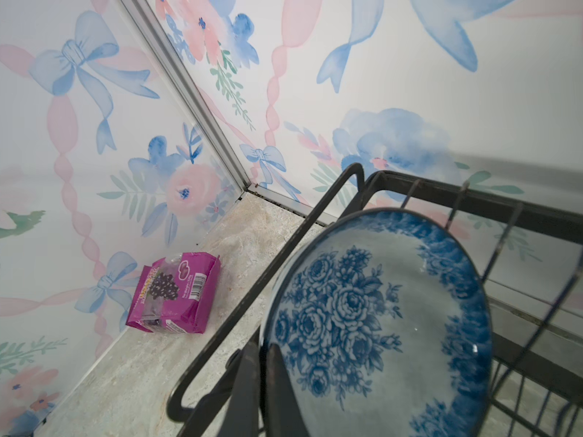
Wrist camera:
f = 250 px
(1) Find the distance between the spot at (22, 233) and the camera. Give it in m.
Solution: 0.37 meters
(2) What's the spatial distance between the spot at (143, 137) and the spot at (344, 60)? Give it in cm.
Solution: 41 centimeters
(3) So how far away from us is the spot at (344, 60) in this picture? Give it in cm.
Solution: 27 centimeters
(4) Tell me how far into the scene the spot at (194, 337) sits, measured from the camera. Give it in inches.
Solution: 17 inches
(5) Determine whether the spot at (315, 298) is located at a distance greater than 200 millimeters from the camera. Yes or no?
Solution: No
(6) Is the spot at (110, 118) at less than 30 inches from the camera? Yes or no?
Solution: Yes
